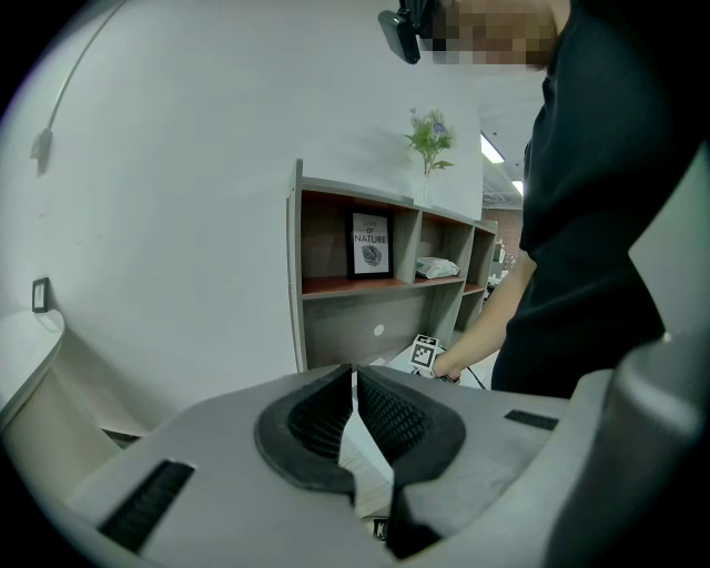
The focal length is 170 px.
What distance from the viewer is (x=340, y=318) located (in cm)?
54.7

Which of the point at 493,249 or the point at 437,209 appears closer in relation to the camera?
the point at 437,209

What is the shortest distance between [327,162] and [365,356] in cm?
68.8

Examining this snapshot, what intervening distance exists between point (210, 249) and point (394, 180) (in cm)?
56.7

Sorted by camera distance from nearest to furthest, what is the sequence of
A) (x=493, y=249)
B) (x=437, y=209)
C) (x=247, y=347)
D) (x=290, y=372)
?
(x=247, y=347)
(x=290, y=372)
(x=437, y=209)
(x=493, y=249)

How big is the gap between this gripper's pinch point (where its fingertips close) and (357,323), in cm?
48.4

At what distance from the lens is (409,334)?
0.745 m

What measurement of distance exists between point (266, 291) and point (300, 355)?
0.616 feet

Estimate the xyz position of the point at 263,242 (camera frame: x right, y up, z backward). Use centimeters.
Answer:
(-22.5, 10.3, -37.8)

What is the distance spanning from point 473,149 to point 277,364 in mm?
1305

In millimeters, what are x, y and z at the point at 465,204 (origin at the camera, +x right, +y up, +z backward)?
(536, 386, -682)

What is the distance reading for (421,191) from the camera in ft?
1.589

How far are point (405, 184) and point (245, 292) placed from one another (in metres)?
0.597

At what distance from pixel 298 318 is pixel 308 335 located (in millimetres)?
196

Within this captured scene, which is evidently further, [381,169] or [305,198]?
[381,169]

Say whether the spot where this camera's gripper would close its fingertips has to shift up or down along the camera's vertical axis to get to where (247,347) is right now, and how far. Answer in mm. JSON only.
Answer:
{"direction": "down", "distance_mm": 132}

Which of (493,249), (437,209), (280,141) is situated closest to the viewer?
(280,141)

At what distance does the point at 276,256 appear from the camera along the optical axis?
1.319ft

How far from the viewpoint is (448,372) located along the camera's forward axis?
14.64 inches

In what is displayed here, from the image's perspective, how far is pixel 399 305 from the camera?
656 millimetres

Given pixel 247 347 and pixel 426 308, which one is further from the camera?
pixel 426 308

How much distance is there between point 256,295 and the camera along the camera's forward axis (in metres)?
0.403

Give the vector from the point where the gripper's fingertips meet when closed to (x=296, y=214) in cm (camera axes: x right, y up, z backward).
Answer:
(-11.3, 18.0, -17.3)

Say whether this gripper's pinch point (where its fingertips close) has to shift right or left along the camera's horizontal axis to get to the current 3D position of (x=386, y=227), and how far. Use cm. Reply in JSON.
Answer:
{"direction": "right", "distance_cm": 9.3}

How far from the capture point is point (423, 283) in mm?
493

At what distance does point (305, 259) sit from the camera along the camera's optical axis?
1.457 ft

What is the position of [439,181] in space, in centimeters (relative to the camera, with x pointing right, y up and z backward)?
(34.5, 41.7, -57.4)
